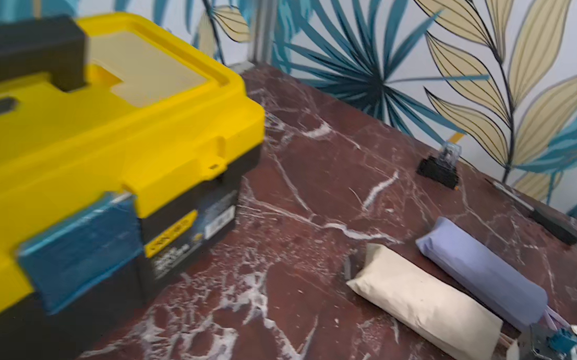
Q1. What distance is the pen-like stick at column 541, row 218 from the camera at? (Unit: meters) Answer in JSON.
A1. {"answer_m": 0.550}

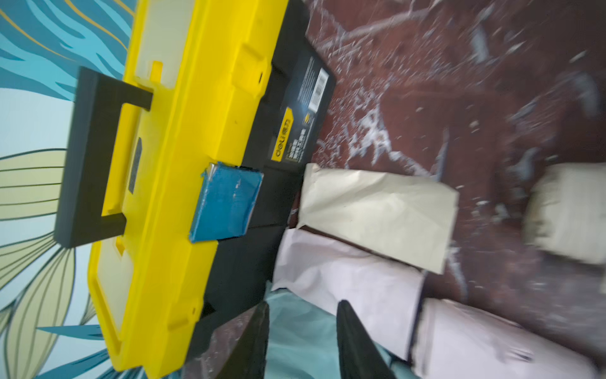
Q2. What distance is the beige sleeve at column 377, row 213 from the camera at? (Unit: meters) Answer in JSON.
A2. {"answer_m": 0.222}

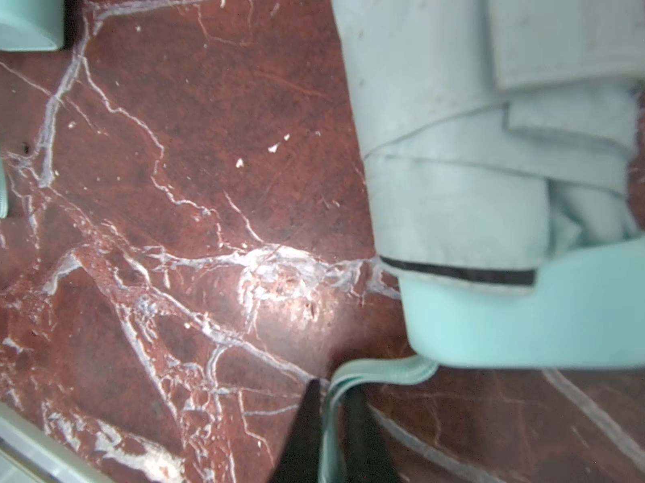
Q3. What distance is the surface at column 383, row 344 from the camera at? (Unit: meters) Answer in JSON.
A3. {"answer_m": 0.099}

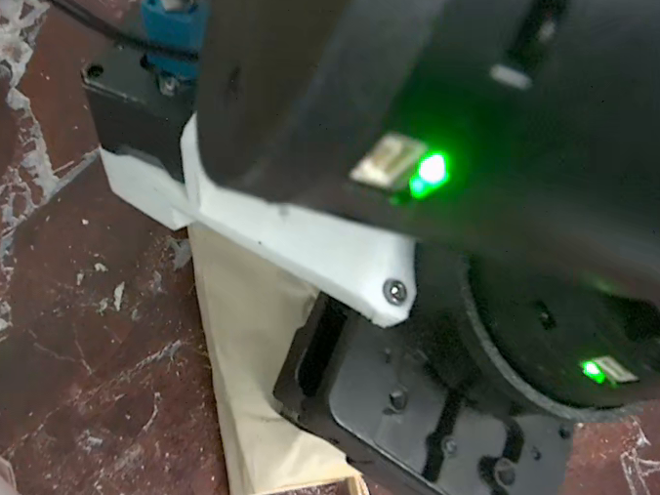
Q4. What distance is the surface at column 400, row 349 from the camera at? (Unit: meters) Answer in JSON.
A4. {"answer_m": 0.165}

